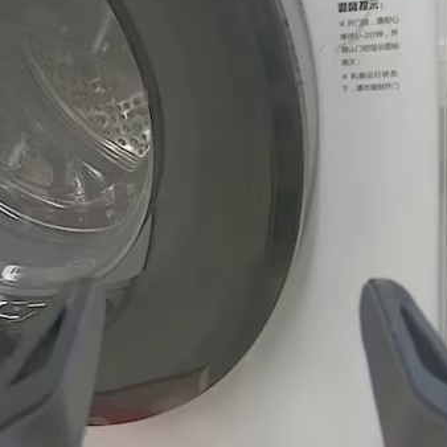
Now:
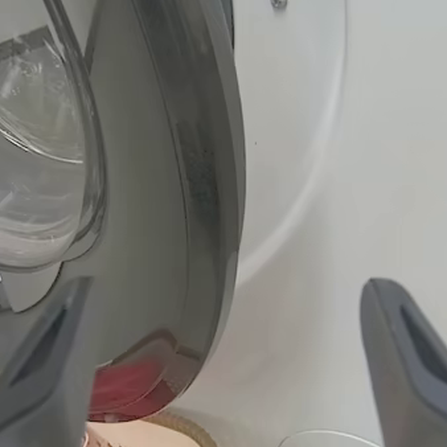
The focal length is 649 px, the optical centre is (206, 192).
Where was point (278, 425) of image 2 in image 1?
out of view
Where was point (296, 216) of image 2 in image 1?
hidden
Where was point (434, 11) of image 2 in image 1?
[391, 135]
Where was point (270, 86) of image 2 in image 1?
hidden
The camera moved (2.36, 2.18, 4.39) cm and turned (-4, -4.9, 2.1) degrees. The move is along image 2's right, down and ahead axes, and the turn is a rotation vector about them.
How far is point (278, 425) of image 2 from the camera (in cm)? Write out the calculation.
In image 1: out of view, so can't triangulate
Depth ≈ 45.7 cm
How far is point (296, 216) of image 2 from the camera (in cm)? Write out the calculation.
In image 1: hidden, so can't triangulate
Depth ≈ 36.4 cm
